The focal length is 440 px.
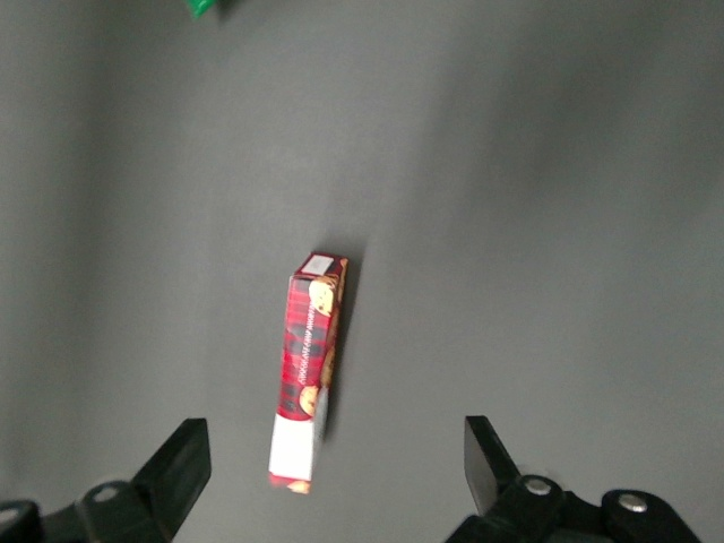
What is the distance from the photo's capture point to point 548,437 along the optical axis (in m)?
0.53

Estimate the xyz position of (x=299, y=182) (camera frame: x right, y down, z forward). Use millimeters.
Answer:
(-68, -96, 446)

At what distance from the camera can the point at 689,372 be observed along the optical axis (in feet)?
1.61

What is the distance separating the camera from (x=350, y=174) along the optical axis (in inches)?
17.37

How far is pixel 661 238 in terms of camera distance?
445 millimetres

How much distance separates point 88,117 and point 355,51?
0.899 feet

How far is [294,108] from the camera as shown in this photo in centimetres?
42.4

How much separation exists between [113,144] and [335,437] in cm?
41.0

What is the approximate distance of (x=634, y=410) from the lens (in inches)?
20.00

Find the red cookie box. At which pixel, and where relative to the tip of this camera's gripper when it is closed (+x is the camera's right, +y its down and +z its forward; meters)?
(308, 363), offset (-0.041, 0.028, 0.245)

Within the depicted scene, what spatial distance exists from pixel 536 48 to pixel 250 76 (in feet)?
0.88

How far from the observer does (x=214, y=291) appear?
488 mm

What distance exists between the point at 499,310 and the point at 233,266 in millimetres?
294

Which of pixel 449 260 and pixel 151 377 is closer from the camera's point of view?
pixel 449 260

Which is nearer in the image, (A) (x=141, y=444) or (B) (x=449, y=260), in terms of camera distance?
(B) (x=449, y=260)

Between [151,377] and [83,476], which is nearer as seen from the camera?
[151,377]

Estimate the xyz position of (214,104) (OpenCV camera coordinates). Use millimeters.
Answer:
(-148, -169, 427)

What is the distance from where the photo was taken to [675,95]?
1.326 feet
